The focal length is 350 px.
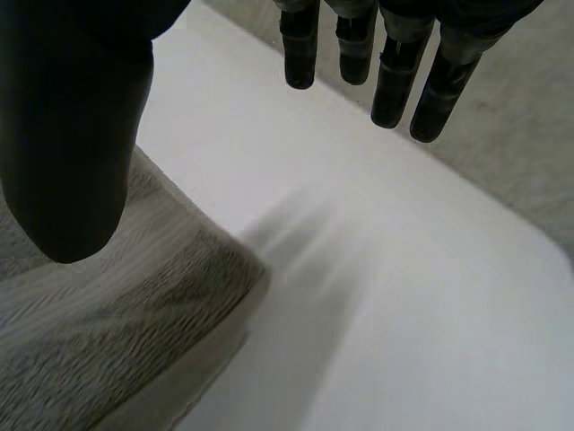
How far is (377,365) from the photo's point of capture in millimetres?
297

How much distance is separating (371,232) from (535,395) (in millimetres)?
225

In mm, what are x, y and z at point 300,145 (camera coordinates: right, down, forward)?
(21, -85, 446)

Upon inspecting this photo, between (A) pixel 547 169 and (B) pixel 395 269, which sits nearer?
(B) pixel 395 269

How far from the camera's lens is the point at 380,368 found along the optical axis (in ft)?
0.974

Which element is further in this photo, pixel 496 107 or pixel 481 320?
pixel 496 107

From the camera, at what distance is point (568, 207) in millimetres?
535

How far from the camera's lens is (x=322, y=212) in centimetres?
39.6

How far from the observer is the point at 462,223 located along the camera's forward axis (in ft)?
1.611

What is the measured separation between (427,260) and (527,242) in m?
0.230

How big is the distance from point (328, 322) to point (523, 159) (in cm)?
43.9

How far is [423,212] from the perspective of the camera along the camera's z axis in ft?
1.551

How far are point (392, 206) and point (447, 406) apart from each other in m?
0.232

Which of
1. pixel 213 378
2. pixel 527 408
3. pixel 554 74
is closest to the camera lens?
pixel 213 378

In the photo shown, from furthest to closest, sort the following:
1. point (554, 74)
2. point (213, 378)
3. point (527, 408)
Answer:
point (554, 74), point (527, 408), point (213, 378)

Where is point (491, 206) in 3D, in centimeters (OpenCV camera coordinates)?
(32.9, -0.9, 55.8)

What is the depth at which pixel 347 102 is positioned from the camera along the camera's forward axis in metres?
0.605

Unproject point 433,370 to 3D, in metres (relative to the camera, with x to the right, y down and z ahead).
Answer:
(0.134, 0.142, 0.315)

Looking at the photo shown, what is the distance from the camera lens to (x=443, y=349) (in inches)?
13.17

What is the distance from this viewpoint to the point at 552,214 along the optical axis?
0.549m

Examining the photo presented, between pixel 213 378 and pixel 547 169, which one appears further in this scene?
pixel 547 169

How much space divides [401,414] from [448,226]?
0.275m

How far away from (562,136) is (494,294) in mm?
271
